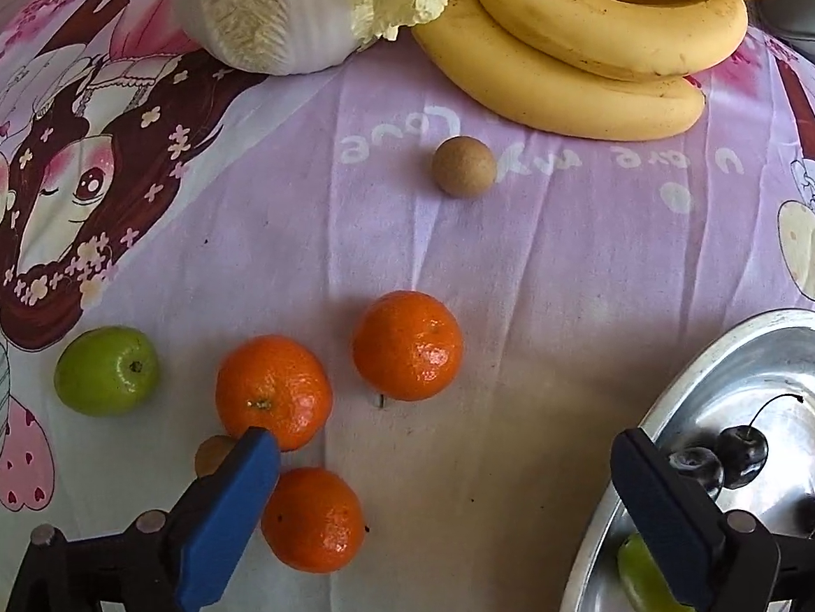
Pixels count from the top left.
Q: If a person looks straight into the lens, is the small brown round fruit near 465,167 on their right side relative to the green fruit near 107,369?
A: No
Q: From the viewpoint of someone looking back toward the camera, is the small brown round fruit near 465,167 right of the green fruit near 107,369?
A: No
